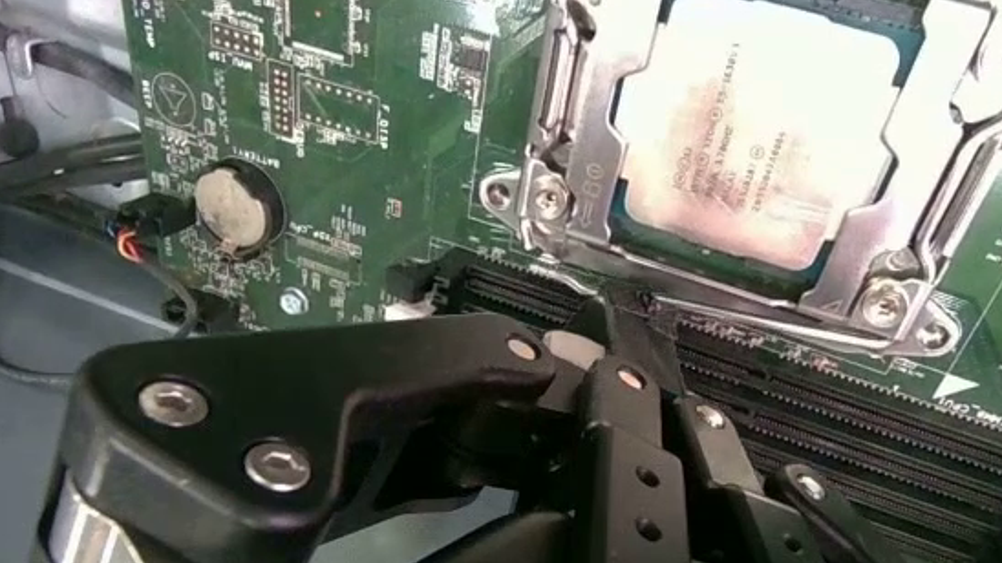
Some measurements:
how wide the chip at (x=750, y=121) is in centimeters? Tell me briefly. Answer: Just about 4.9 cm.
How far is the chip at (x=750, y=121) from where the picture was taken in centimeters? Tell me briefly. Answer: About 12.7 cm from the camera.
